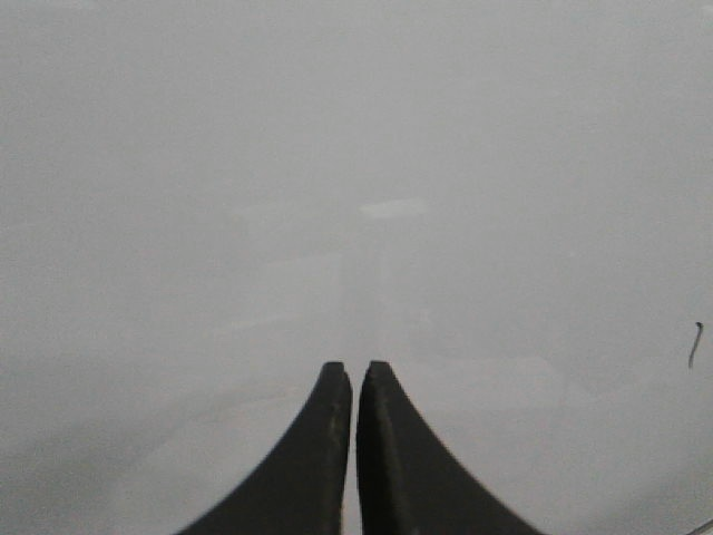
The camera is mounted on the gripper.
Would you say point [351, 101] or point [568, 467] is farther from the camera?
Answer: Point [568, 467].
For the log: distance between point [535, 289] and point [672, 278]?
Answer: 9.4 cm.
How far from the camera would you say point [535, 289] is?
Answer: 23.2 cm.
how far between point [174, 473] and point [568, 467]
Answer: 19.6 cm.
From where this photo was taken, how far away is point [174, 473]?
Answer: 17.9 cm.
How far off is point [351, 101] from point [515, 149]?
Answer: 7.0 cm.
